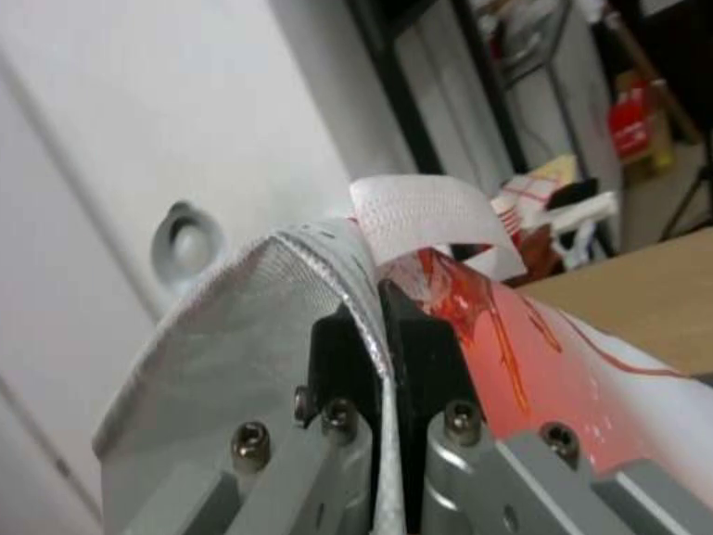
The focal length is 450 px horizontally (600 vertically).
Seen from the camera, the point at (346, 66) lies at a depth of 94.1 cm.
